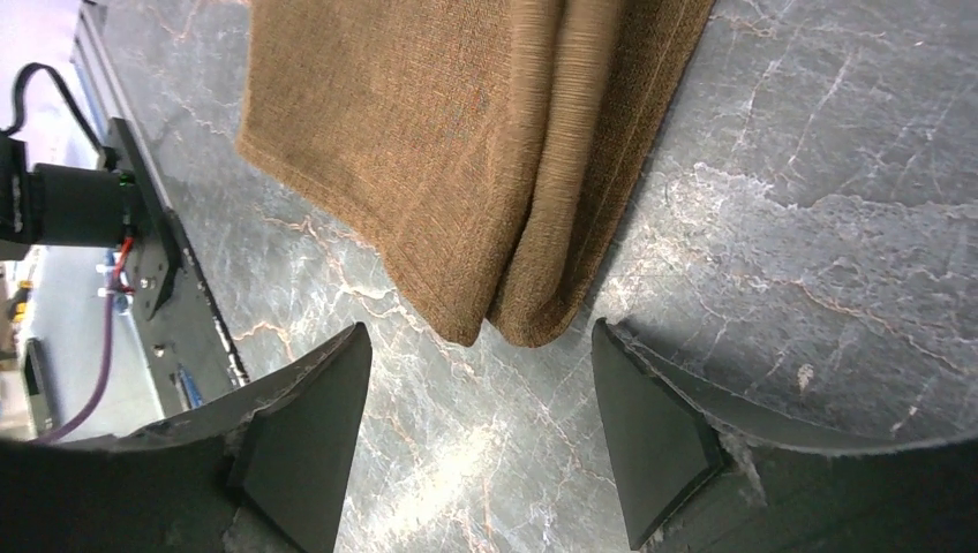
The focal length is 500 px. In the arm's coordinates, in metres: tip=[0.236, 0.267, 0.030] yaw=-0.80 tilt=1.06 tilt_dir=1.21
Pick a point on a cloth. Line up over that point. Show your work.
Cloth: at (453, 118)
Spot straight below the gripper: (501, 332)
Gap right in the picture ≈ -0.029 m
Gap up in the picture ≈ 0.077 m
Picture right, in the arm's axes = (cos(yaw), sin(yaw)) = (cos(-0.80), sin(-0.80)) = (0.697, -0.717)
Picture up, in the arm's axes = (-sin(yaw), cos(yaw)) = (0.717, 0.697)
Move = gap right · picture right + gap up · picture up = -0.029 · (0.697, -0.717) + 0.077 · (0.717, 0.697) = (0.035, 0.074) m
Goal = tip + move = (0.236, 0.267) + (0.035, 0.074) = (0.271, 0.341) m
Distance to move = √(0.035² + 0.074²) = 0.082 m
Lined up before moving (within 0.02 m)? 0.082 ≥ 0.02, so no
